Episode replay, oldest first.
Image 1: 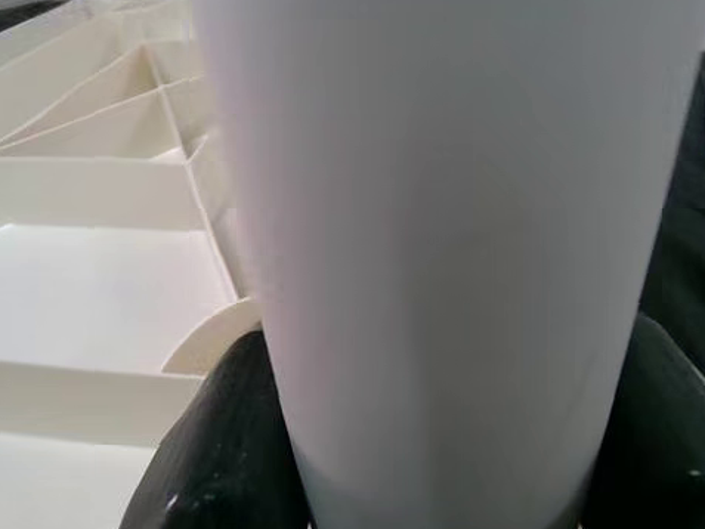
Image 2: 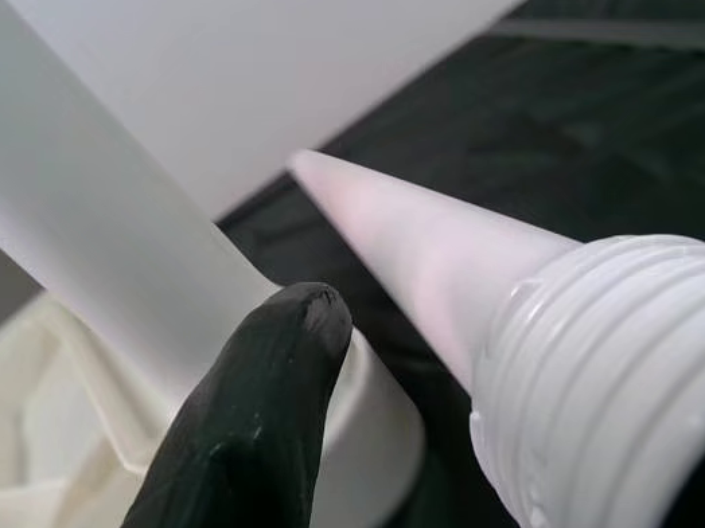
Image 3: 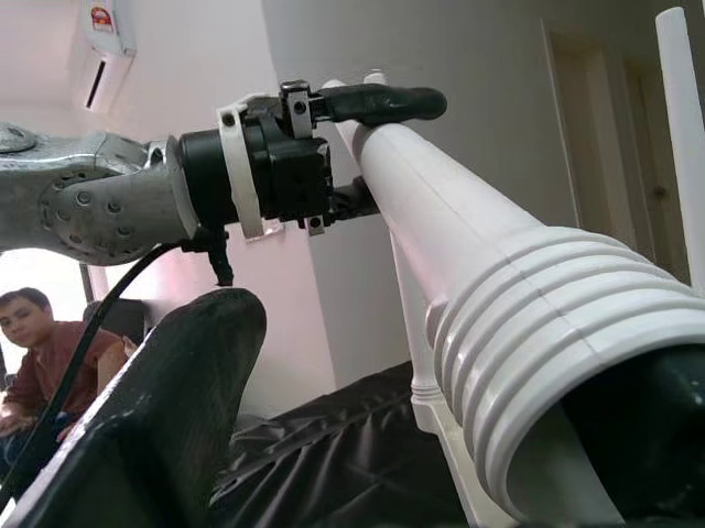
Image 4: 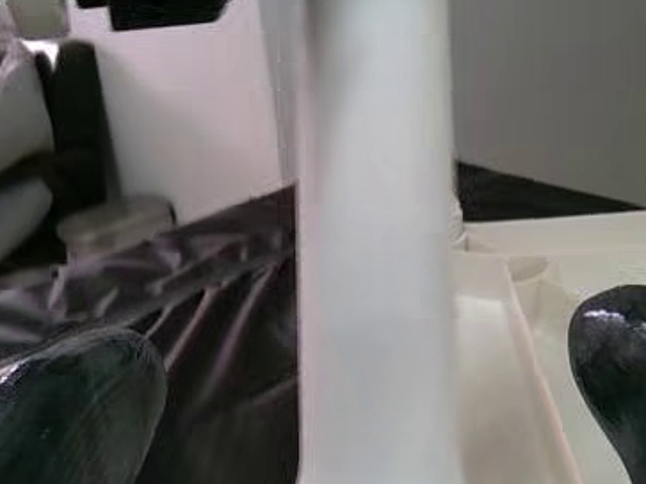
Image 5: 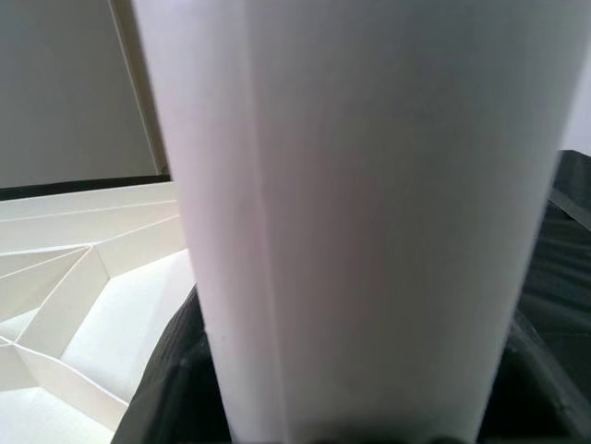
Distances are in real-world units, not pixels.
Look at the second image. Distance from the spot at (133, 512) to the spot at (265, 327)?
2.7 cm or so.
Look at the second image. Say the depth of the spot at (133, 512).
I'd estimate 6.4 cm.
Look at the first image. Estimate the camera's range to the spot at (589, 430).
I'd say 5.9 cm.
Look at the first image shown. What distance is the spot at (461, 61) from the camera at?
Somewhere near 4.6 cm.
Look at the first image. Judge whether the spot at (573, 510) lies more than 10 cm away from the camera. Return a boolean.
false
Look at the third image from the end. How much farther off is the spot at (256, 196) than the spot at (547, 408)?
My estimate is 12.4 cm.
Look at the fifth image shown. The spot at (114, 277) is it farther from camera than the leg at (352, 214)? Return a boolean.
true
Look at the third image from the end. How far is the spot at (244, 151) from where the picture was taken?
Close to 20.2 cm.
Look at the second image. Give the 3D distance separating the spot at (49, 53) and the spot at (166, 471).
Looks like 9.9 cm.
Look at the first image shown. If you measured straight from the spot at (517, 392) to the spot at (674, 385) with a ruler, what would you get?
Estimated: 2.0 cm.
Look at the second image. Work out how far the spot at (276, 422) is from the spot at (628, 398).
I get 4.2 cm.
